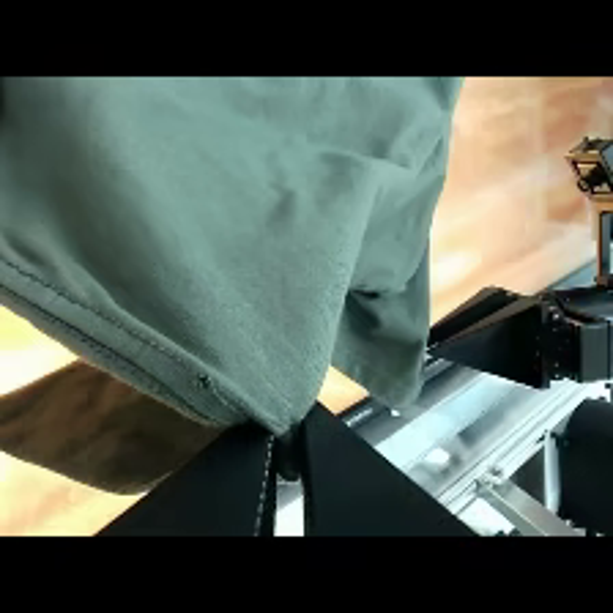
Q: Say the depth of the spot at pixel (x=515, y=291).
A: about 26.1 inches
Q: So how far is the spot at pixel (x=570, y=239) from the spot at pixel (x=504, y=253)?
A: about 5.1 inches
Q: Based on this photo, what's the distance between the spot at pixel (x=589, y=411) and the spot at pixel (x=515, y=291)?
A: about 6.4 inches
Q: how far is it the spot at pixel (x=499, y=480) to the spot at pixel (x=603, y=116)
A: about 16.1 inches
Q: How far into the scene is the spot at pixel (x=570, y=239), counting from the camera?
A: about 28.3 inches
